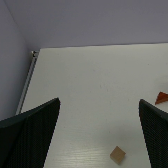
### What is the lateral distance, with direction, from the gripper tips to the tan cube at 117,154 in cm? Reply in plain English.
The horizontal offset in the image from the tool tip to the tan cube at 117,154 is 4.1 centimeters right.

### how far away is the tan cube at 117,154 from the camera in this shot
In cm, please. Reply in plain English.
The tan cube at 117,154 appears at a camera distance of 35.6 centimeters.

